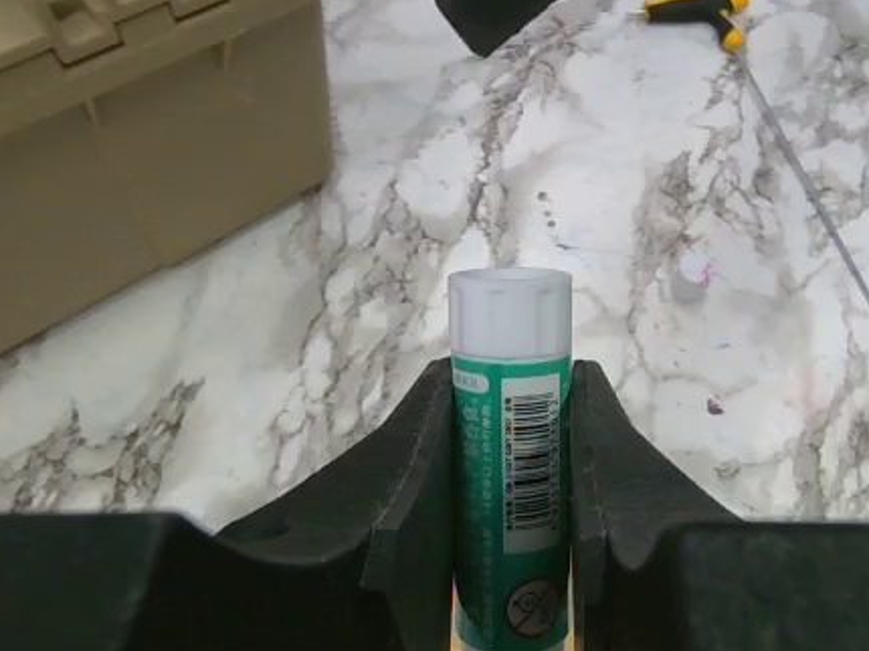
est. length of the black barcode at (532,447) (inches) = 0.9
Euclidean distance the glue stick at (510,312) to the black barcode at (532,447) (inches) = 0.8
